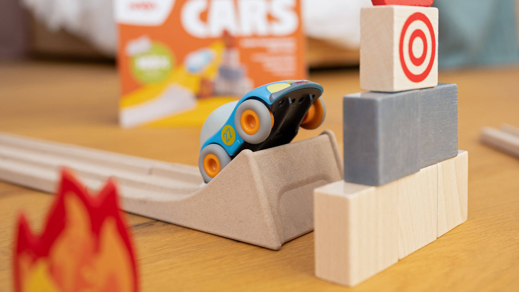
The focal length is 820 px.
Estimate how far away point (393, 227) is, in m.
0.352
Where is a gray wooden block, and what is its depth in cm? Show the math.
Pixel: (381, 136)
Edges: (372, 184), (389, 93)
Size in the image = √((389 − 372)² + (184 − 93)²) = 93 px
Real size ≈ 3.9 cm
Distance = focal length × real size ÷ size in the image = 820 × 3.9 ÷ 93 = 34.4 cm
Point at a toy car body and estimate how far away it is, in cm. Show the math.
Pixel: (259, 122)
Edges: (200, 152), (321, 90)
Size in the image = √((321 − 200)² + (152 − 90)²) = 136 px
Real size ≈ 6.6 cm
Distance = focal length × real size ÷ size in the image = 820 × 6.6 ÷ 136 = 39.8 cm
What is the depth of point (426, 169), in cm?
37.0
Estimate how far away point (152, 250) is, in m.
0.377
